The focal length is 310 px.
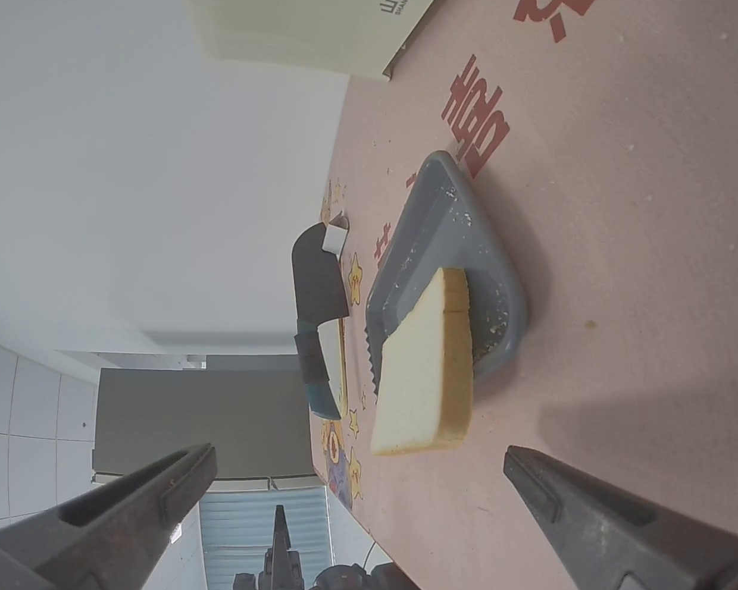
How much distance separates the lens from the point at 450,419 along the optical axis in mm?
102

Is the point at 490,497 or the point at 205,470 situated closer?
the point at 205,470

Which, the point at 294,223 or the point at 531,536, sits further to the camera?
the point at 294,223

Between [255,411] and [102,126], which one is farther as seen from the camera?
[255,411]

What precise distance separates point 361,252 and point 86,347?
1.937m

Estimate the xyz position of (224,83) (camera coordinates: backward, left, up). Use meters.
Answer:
(-0.388, 0.219, 0.326)

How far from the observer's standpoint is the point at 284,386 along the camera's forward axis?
49.10 inches

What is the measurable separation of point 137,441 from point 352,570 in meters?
1.124

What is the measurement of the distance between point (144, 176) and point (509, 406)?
710 millimetres

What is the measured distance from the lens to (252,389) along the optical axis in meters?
1.205

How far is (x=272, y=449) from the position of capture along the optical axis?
1.128 metres

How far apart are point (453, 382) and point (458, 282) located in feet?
0.149

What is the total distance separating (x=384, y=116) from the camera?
0.786 feet

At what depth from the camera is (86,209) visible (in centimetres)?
54.1

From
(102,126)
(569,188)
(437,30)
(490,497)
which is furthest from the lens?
(102,126)

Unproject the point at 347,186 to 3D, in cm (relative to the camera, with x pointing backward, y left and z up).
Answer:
(-39.1, 2.8, 14.2)

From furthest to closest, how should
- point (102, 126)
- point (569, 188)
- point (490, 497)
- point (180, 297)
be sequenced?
1. point (180, 297)
2. point (102, 126)
3. point (490, 497)
4. point (569, 188)

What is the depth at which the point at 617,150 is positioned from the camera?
0.062m

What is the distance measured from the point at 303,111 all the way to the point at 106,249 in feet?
2.224

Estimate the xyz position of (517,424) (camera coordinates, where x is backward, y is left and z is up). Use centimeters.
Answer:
(-9.9, -5.3, -4.6)

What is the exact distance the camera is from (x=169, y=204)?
59.9 centimetres

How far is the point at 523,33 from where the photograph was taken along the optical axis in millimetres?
85

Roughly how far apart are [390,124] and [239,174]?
0.451 m
